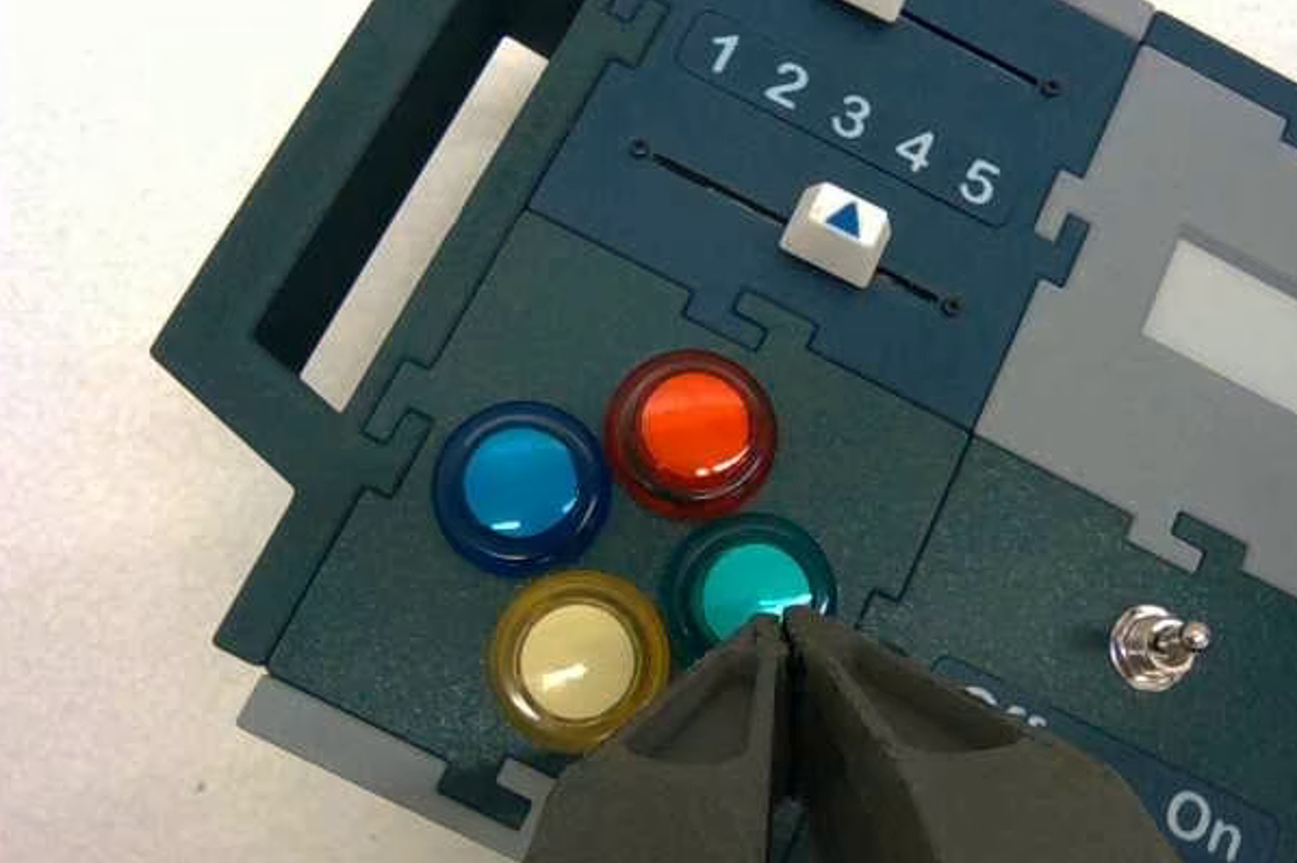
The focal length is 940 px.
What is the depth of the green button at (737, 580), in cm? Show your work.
True size ≈ 3.1 cm
Edges: (663, 609), (821, 549)
Apparent size = sqrt((821 - 663)^2 + (609 - 549)^2) = 169 px
Distance = focal length * true size / apparent size = 940 * 3.1 / 169 = 17.2 cm
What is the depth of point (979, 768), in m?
0.086
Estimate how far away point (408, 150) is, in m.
0.197
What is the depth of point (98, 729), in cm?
23.8
